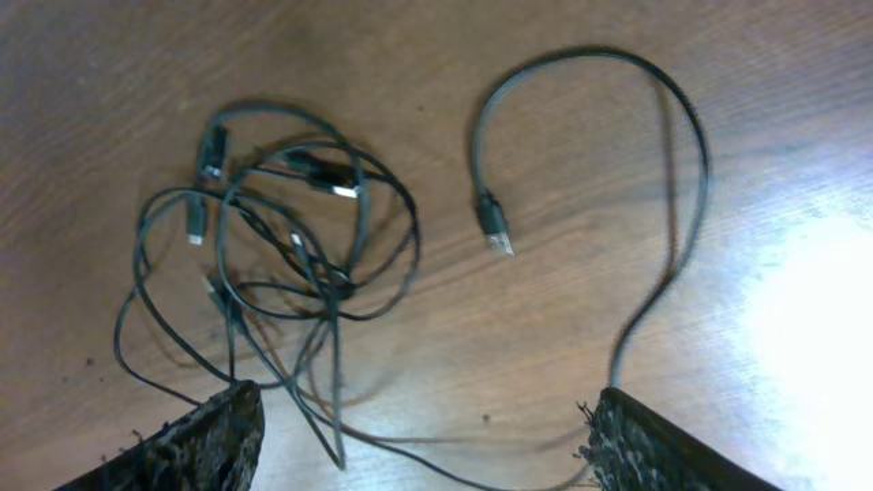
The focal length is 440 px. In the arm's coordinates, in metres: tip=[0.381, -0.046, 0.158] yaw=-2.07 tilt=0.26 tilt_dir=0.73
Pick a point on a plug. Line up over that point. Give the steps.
Plug: pixel (489, 212)
Spot straight below the gripper: (506, 211)
Error right in the image: about -0.009 m
Error up in the image: about 0.001 m
Image right, in the arm's axes = (cos(yaw), sin(yaw)) = (cos(-2.07), sin(-2.07)) = (-0.479, -0.878)
Image up, in the arm's axes = (-sin(yaw), cos(yaw)) = (0.878, -0.479)
Move = error right * image right + error up * image up = -0.009 * (-0.479, -0.878) + 0.001 * (0.878, -0.479) = (0.005, 0.007) m
Target = tip + move = (0.381, -0.046) + (0.005, 0.007) = (0.386, -0.039) m
Distance to move = sqrt(0.005^2 + 0.007^2) = 0.009 m
Lined up already (within 0.02 m)? 0.009 < 0.02, so yes
